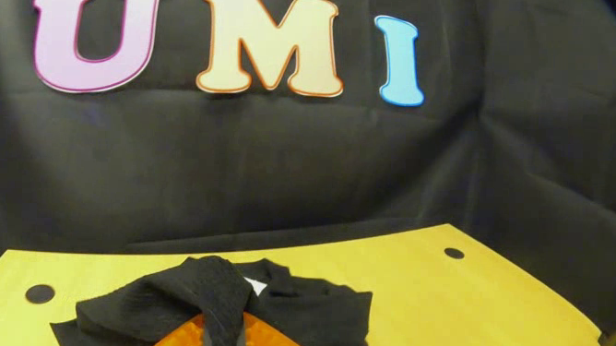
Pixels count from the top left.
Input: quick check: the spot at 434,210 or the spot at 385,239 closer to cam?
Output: The spot at 385,239
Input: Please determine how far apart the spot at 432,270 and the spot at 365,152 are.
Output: ~344 mm
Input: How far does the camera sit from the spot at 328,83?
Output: ~621 mm
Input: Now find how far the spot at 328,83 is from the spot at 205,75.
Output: ~268 mm
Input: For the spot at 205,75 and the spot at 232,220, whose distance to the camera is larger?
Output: The spot at 232,220
